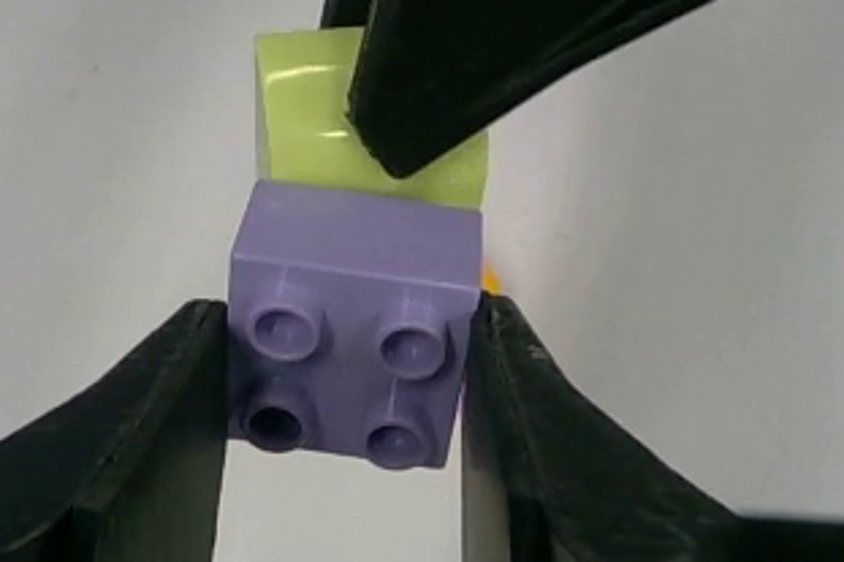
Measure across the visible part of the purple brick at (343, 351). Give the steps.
True span: about 3.4 cm
Edge pixels: (327, 453), (368, 195)
Span in pixels = sqrt((368 - 327)^2 + (453 - 195)^2) = 261 px
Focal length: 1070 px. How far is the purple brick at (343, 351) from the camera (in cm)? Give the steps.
Distance = focal length * true span / span in pixels = 1070 * 3.4 / 261 = 13.9 cm
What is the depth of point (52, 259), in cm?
40.3
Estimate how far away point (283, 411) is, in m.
0.140
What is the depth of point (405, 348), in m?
0.131
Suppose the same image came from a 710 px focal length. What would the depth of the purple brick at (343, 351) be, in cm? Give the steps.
Distance = focal length * true span / span in pixels = 710 * 3.4 / 261 = 9.2 cm
